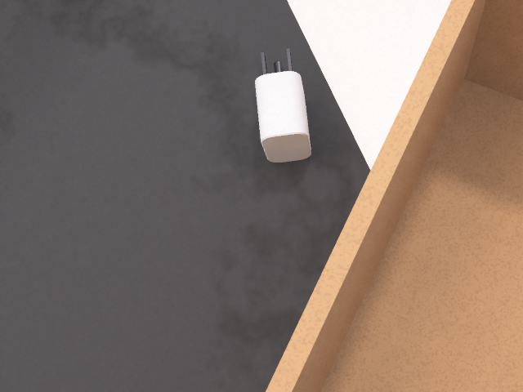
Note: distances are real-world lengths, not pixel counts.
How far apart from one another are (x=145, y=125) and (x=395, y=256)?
0.484 ft

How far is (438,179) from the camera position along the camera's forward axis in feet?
1.248

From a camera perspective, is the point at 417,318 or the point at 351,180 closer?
the point at 417,318

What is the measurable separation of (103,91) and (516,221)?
224mm

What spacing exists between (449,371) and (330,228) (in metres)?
0.087

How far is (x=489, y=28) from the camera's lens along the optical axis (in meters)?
0.339

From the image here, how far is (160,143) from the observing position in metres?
0.408

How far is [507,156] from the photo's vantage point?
0.379 meters

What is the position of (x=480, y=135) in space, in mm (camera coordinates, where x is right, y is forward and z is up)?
(108, 384, 30)

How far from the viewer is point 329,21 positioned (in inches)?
16.41

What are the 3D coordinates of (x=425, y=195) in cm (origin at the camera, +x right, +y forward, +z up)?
(8.0, 37.9, 0.0)

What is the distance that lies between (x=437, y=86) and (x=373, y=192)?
0.163ft

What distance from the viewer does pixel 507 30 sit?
33.4 centimetres

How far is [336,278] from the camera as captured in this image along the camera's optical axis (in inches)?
10.06

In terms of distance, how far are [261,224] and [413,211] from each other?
7.5cm

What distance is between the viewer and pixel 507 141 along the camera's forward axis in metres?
0.381

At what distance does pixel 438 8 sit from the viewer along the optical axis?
1.347 feet

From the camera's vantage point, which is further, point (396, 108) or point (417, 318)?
point (396, 108)

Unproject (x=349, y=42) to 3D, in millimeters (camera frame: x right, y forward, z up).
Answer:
(46, 412, 82)

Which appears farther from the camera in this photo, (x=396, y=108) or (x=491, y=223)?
(x=396, y=108)

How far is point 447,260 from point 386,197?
11.1cm
